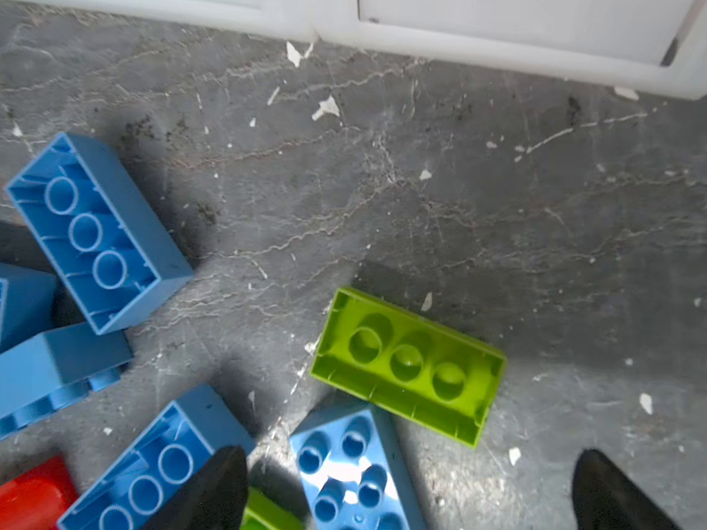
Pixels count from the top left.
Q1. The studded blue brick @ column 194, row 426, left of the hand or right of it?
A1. Pretty sure it's left.

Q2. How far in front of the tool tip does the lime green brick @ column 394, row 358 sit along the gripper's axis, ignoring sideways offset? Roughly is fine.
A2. Approximately 5 cm.

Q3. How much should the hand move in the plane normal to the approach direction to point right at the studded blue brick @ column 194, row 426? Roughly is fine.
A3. Move the gripper 7 cm to the left and 3 cm down.

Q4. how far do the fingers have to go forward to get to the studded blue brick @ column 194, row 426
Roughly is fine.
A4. That'd be 4 cm.

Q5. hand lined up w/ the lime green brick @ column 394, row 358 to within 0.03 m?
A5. yes

